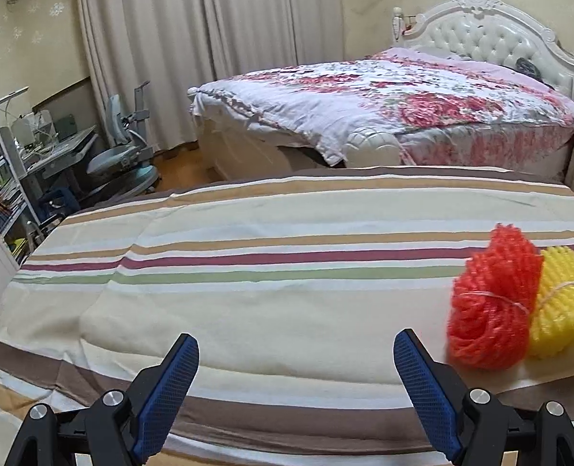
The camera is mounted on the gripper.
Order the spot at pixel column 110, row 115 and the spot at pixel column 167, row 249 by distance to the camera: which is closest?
Closer: the spot at pixel column 167, row 249
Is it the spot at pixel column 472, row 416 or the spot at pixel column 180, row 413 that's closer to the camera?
The spot at pixel column 472, row 416 is nearer.
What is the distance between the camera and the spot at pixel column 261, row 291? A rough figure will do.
Close to 20cm.
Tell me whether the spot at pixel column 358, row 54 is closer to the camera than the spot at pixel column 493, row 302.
Nope.
